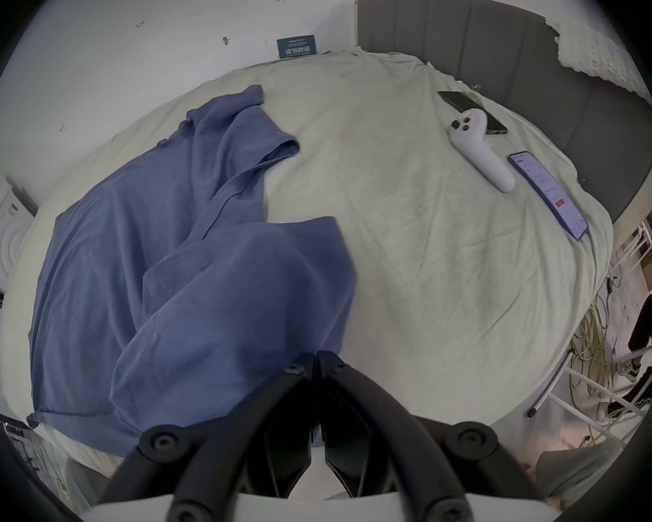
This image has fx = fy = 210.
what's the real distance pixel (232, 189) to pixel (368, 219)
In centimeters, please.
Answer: 13.1 cm
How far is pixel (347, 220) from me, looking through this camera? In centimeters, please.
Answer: 17.9 cm
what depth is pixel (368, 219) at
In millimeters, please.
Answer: 179 mm
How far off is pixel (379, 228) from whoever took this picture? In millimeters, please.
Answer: 174 mm
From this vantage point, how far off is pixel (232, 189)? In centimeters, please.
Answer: 18.7 cm
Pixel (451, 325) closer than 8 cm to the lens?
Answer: no
